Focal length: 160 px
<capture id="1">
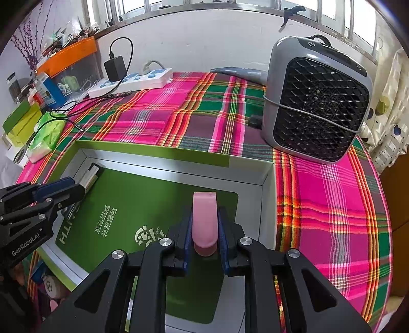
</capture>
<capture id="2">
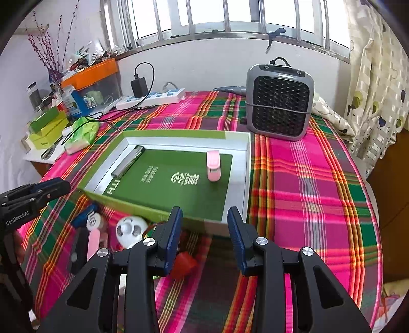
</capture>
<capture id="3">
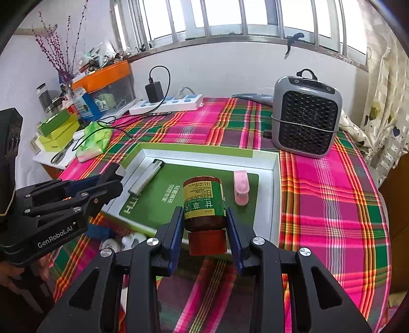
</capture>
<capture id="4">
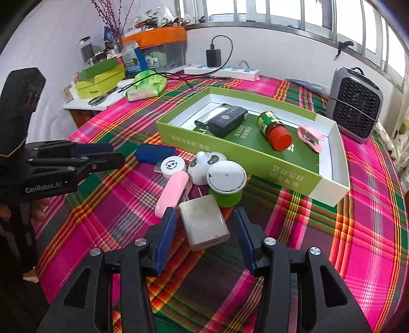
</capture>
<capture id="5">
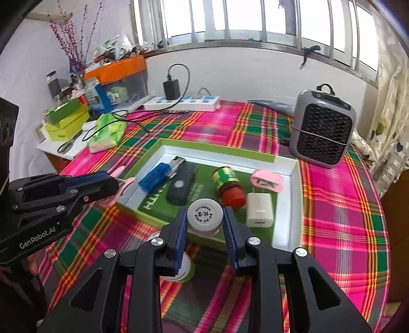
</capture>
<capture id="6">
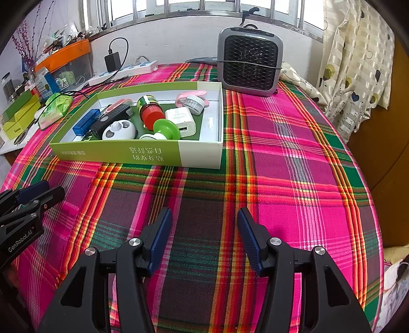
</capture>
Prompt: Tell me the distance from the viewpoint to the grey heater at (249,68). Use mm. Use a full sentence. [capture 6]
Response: The range from the camera to the grey heater at (249,68) is 220 mm.

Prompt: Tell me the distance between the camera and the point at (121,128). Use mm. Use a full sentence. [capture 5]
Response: In camera coordinates, the point at (121,128) has a depth of 376 mm.

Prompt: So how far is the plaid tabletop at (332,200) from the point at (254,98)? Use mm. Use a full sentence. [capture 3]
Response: The estimated distance from the point at (254,98) to the plaid tabletop at (332,200) is 353 mm.

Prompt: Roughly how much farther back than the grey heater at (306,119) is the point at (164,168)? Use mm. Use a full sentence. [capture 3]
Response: Seen from the camera, the point at (164,168) lies further off than the grey heater at (306,119) by about 72 mm.

